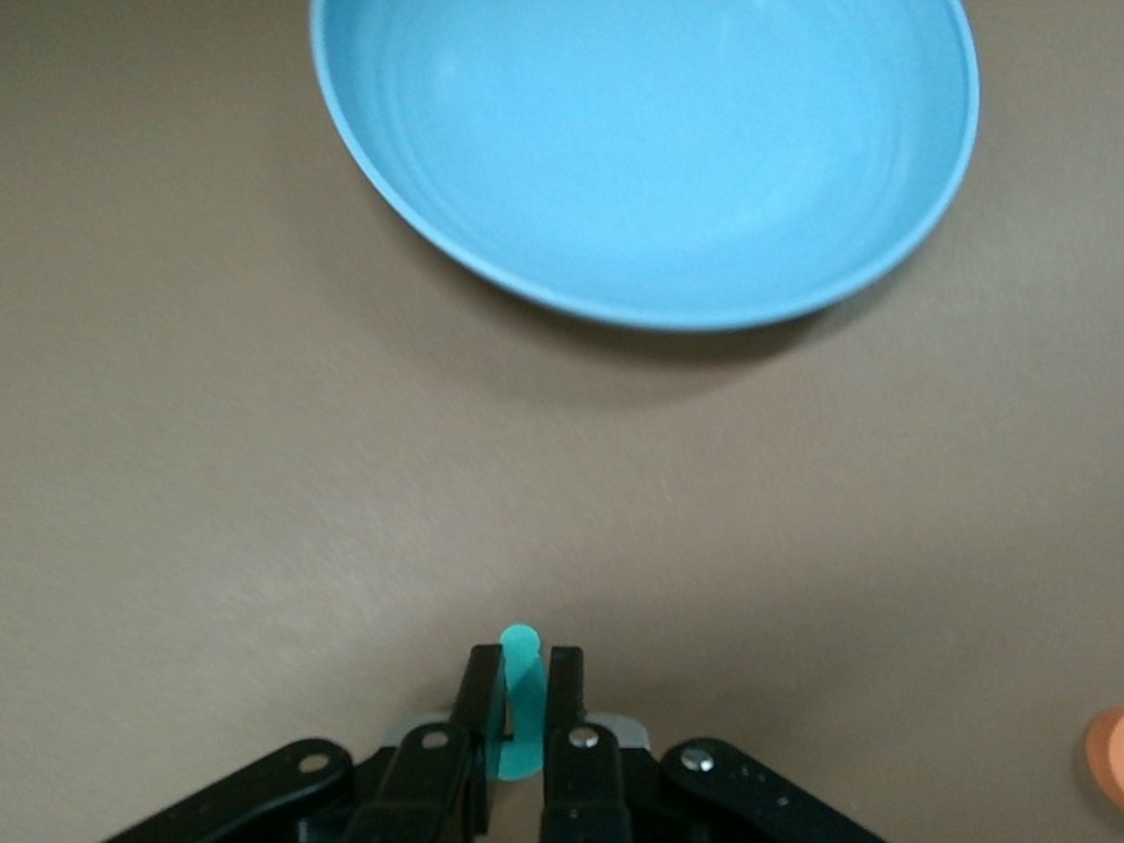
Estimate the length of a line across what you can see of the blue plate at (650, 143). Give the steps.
True span ≈ 17.2 cm
Edge pixels: (360, 165), (966, 165)
Span in pixels = 966 - 360 = 606 px
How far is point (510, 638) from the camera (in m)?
0.157
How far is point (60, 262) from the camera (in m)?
0.189
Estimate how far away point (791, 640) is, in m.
0.181
